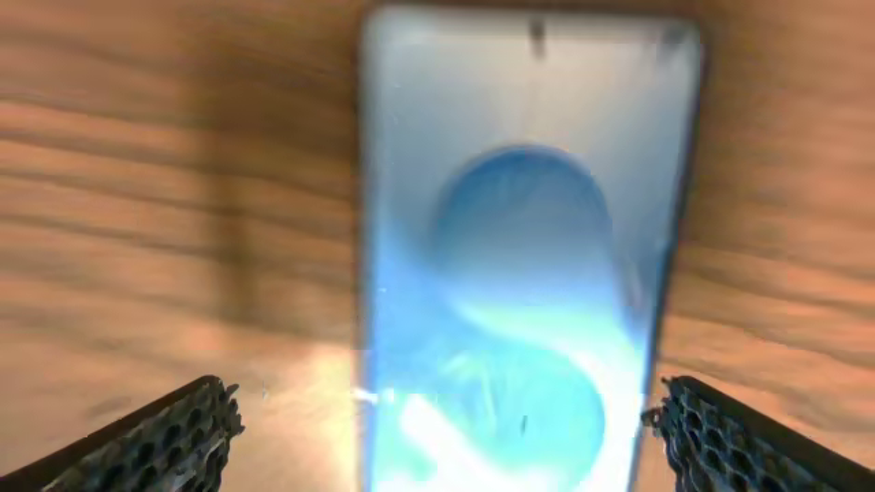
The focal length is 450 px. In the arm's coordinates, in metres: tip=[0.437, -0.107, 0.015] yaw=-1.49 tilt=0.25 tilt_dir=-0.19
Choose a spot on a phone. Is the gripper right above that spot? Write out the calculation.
Phone: pixel (529, 104)
Going straight down, the gripper lands at: (431, 349)
Gap right in the image ≈ 0.023 m
Gap up in the image ≈ 0.064 m
Image right, in the arm's axes = (cos(yaw), sin(yaw)) = (cos(-1.49), sin(-1.49)) = (0.081, -0.997)
Image up, in the arm's axes = (-sin(yaw), cos(yaw)) = (0.997, 0.081)
Move = gap right × image right + gap up × image up = 0.023 × (0.081, -0.997) + 0.064 × (0.997, 0.081) = (0.066, -0.018) m
Target = tip + move = (0.437, -0.107) + (0.066, -0.018) = (0.503, -0.125) m
Length of the move = √(0.066² + (-0.018)²) = 0.068 m
Lined up (within 0.02 m)? 0.068 ≥ 0.02, so no
